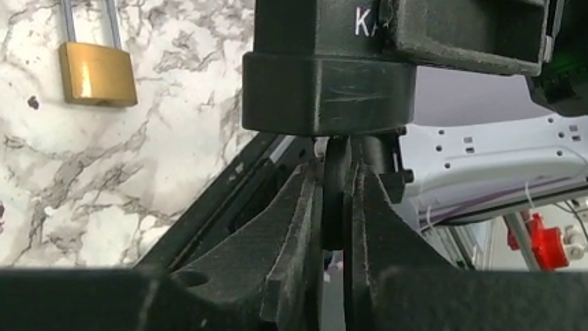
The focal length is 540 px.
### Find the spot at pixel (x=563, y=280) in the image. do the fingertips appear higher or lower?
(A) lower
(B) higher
B

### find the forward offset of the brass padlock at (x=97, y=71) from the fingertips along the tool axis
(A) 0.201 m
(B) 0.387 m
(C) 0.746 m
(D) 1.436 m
A

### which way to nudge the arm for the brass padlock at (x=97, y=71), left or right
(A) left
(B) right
A

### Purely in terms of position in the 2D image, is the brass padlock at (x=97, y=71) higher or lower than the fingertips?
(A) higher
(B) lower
A

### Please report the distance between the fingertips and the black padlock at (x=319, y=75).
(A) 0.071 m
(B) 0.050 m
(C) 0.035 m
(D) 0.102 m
B

